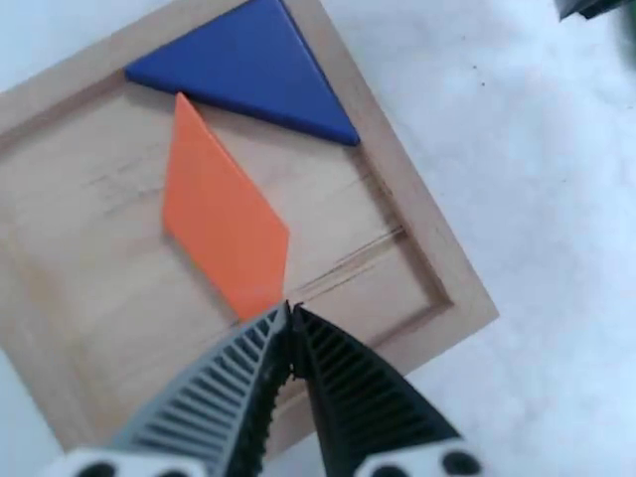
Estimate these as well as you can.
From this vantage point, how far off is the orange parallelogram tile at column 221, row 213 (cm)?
approximately 12.5 cm
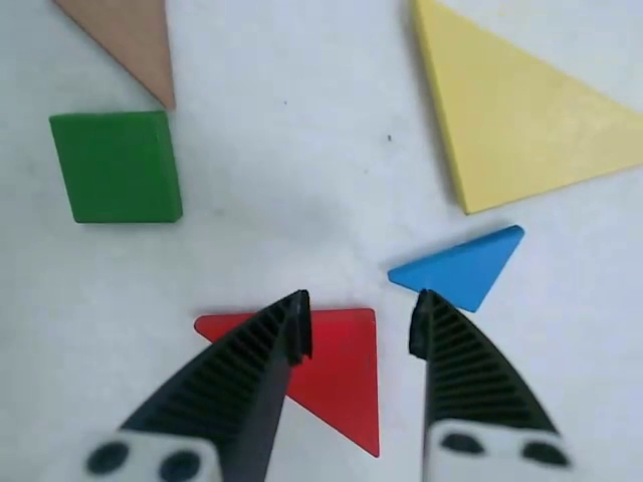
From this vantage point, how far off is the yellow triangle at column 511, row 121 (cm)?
approximately 13.9 cm
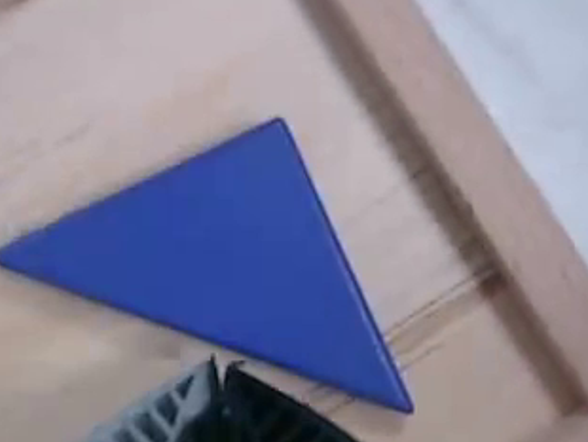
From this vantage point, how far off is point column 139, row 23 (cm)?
approximately 13.1 cm
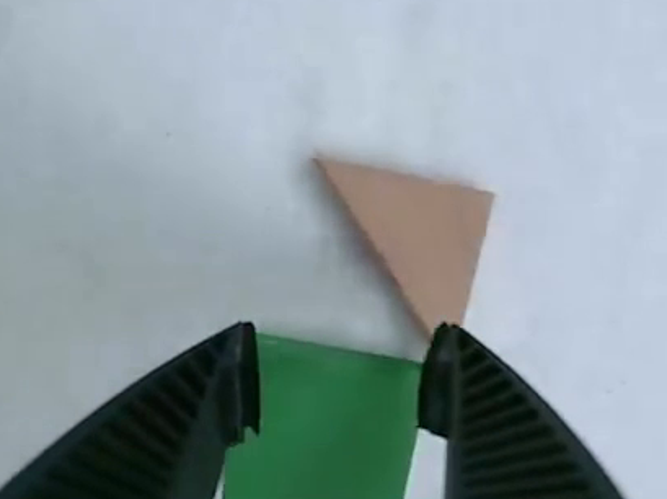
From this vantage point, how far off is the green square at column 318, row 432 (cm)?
approximately 14.4 cm
